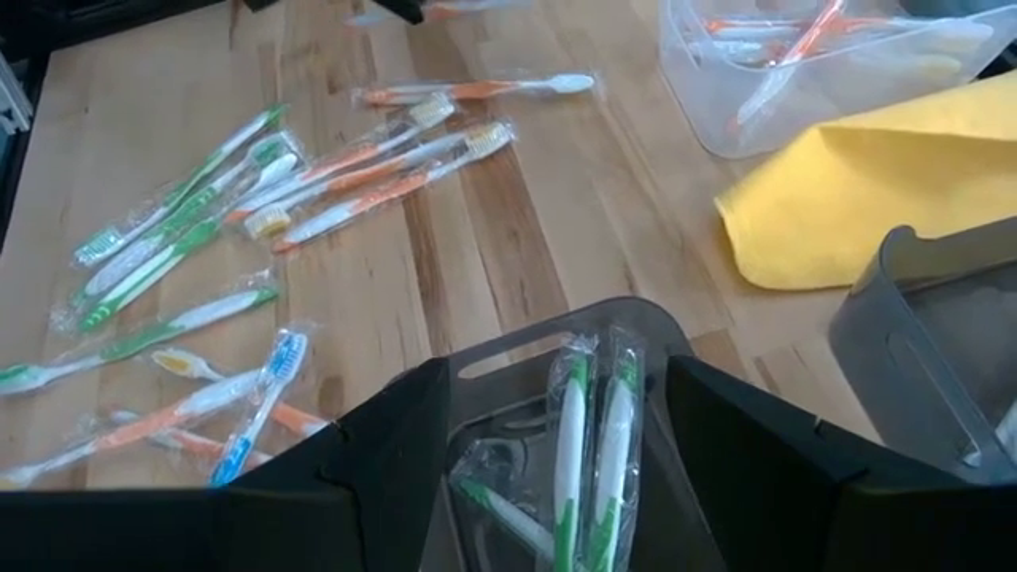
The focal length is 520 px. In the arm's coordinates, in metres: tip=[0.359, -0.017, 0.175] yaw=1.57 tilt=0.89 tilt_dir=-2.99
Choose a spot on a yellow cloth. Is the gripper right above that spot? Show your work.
Yellow cloth: pixel (909, 164)
Spot straight below the gripper: (594, 473)
Error right in the picture ≈ 0.198 m
Error up in the picture ≈ 0.179 m
Picture right, in the arm's axes = (cos(yaw), sin(yaw)) = (cos(1.57), sin(1.57)) = (0.001, 1.000)
Picture up, in the arm's axes = (-sin(yaw), cos(yaw)) = (-1.000, 0.001)
Move = error right * picture right + error up * picture up = 0.198 * (0.001, 1.000) + 0.179 * (-1.000, 0.001) = (-0.179, 0.198) m
Goal = tip + move = (0.359, -0.017) + (-0.179, 0.198) = (0.180, 0.181) m
Distance to move = sqrt((-0.179)^2 + 0.198^2) = 0.267 m
Lined up (within 0.02 m)? 0.267 >= 0.02, so no
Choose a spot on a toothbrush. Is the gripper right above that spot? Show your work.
Toothbrush: pixel (23, 378)
Spot straight below the gripper: (594, 473)
Error right in the picture ≈ -0.364 m
Error up in the picture ≈ 0.070 m
Picture right, in the arm's axes = (cos(yaw), sin(yaw)) = (cos(1.57), sin(1.57)) = (0.001, 1.000)
Picture up, in the arm's axes = (-sin(yaw), cos(yaw)) = (-1.000, 0.001)
Move = error right * picture right + error up * picture up = -0.364 * (0.001, 1.000) + 0.070 * (-1.000, 0.001) = (-0.070, -0.364) m
Goal = tip + move = (0.359, -0.017) + (-0.070, -0.364) = (0.289, -0.381) m
Distance to move = sqrt((-0.070)^2 + (-0.364)^2) = 0.371 m
Lined up (within 0.02 m)? 0.371 >= 0.02, so no
